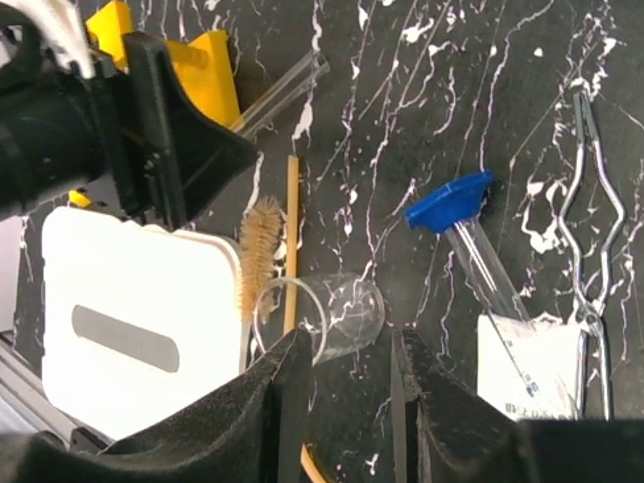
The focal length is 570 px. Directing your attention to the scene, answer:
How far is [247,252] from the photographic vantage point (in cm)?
42.5

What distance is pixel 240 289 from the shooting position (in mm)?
446

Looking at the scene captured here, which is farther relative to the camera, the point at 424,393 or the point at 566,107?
the point at 566,107

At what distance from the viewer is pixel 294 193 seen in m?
0.419

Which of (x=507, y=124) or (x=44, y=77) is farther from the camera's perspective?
(x=507, y=124)

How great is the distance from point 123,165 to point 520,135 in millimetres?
211

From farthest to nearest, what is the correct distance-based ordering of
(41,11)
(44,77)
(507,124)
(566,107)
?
(507,124), (566,107), (44,77), (41,11)

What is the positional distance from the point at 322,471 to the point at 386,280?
6.15 inches

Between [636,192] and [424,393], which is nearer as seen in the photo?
[424,393]

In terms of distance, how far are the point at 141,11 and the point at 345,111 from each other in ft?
0.806

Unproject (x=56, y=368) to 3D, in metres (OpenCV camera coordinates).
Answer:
(-0.275, 0.133, 0.615)

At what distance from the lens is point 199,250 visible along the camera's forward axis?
0.478 meters

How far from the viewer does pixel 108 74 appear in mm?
269

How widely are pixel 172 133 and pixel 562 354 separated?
23.5 centimetres

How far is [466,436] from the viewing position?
0.074 m

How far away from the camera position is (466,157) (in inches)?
13.30

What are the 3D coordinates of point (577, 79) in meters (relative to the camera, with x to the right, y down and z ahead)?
(0.136, -0.086, 0.297)

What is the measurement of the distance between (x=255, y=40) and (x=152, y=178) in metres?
0.190

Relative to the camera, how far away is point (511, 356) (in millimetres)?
321

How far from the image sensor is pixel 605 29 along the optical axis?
287 millimetres

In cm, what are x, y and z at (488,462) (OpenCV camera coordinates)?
(1.2, 1.6, 4.0)

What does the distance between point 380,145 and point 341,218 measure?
0.057 m

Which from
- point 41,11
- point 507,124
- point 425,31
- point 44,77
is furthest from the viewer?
point 425,31
